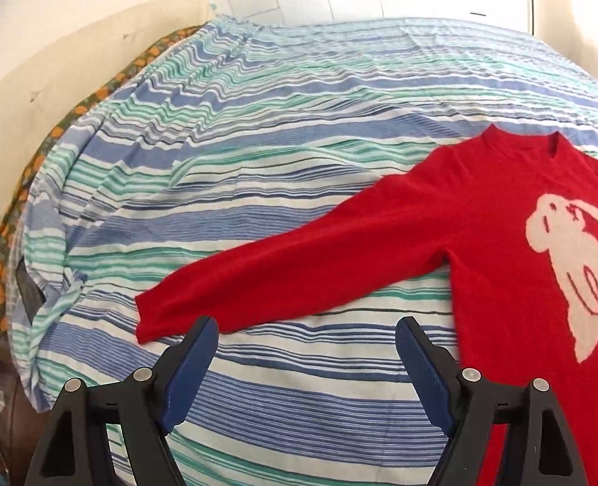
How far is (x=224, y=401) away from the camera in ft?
0.617

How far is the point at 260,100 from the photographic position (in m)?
0.537

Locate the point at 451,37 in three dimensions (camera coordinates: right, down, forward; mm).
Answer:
(553, -764, 651)

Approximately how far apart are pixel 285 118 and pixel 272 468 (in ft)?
1.626

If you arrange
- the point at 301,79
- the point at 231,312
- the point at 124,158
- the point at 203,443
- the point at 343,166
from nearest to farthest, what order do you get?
the point at 203,443 < the point at 231,312 < the point at 343,166 < the point at 124,158 < the point at 301,79

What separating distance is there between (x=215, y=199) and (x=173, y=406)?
32.6 cm

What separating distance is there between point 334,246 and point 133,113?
0.585 metres

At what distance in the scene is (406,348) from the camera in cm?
9.3

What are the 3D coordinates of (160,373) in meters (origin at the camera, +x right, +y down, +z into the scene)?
(-0.043, 0.040, 0.069)

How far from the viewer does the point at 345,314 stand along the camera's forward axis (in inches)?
8.56

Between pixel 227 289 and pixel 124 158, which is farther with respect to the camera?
pixel 124 158

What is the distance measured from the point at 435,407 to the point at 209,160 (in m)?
0.420

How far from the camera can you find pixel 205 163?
0.391 m

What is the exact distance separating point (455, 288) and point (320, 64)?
68.6 cm

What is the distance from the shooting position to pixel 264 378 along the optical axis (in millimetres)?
195

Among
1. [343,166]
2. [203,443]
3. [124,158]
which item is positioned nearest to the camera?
[203,443]

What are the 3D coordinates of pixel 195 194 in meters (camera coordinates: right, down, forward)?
(-0.155, -0.072, 0.379)

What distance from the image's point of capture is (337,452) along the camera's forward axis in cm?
14.6

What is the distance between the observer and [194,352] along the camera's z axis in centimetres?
8.4

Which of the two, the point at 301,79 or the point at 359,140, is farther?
the point at 301,79

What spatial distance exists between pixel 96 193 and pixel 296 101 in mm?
432

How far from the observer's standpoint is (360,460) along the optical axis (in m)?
0.138
